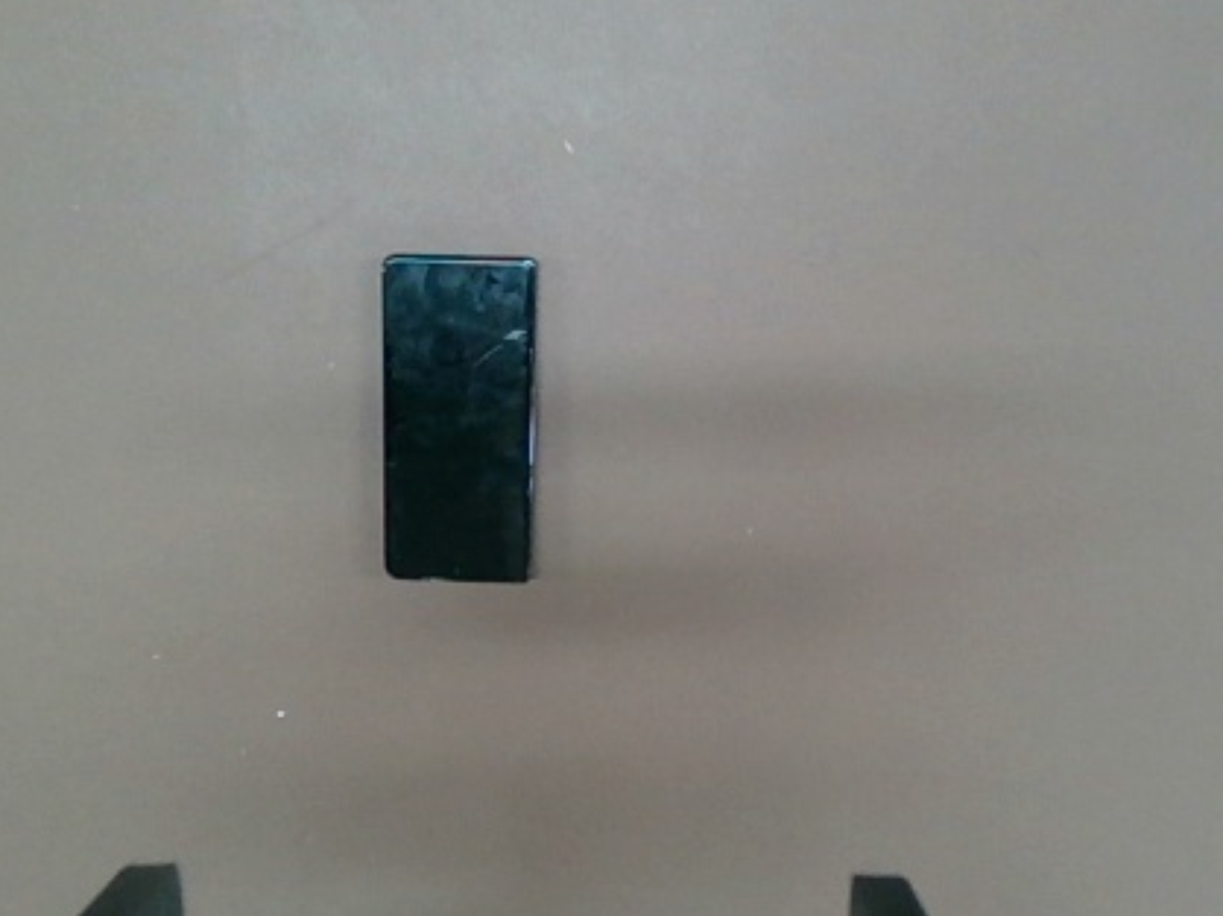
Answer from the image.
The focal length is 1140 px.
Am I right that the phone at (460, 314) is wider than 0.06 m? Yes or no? yes
